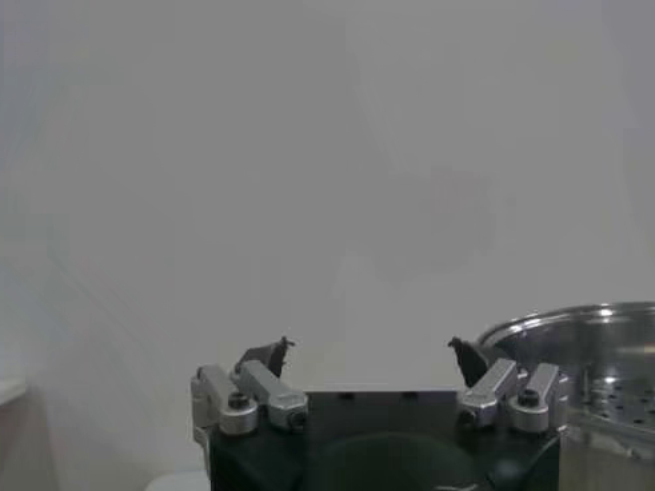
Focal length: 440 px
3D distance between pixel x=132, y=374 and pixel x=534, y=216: 61.7 cm
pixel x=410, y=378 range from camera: 62.9 cm
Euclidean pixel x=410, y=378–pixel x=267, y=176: 35.0 cm
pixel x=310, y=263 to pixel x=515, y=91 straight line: 36.1 cm
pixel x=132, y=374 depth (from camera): 65.3 cm
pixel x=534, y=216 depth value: 59.1 cm
